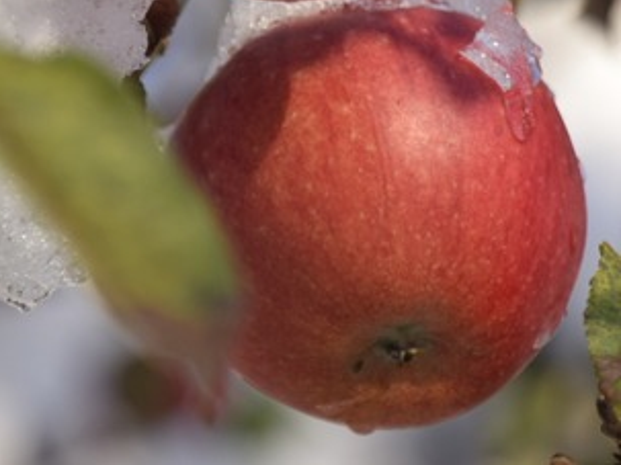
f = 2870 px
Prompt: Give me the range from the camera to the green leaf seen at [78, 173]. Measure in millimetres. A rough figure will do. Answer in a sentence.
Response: The range from the camera to the green leaf seen at [78, 173] is 355 millimeters.

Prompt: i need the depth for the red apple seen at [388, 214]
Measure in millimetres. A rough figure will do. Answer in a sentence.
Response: The scene depth at the red apple seen at [388, 214] is 495 millimeters.

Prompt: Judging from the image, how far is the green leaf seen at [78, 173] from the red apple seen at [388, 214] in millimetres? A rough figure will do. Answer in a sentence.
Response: The vector from the green leaf seen at [78, 173] to the red apple seen at [388, 214] has a length of 150 millimeters.

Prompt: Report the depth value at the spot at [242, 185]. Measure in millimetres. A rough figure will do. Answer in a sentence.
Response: From the lens, the spot at [242, 185] is about 504 millimeters away.

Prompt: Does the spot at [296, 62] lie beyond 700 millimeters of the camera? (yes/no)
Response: no

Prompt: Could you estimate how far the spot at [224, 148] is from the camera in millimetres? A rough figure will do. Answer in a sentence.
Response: Along the camera's viewing axis, the spot at [224, 148] is 508 millimeters out.

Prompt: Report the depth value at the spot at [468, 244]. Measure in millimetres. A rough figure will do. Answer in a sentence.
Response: The spot at [468, 244] sits 497 millimeters from the camera.

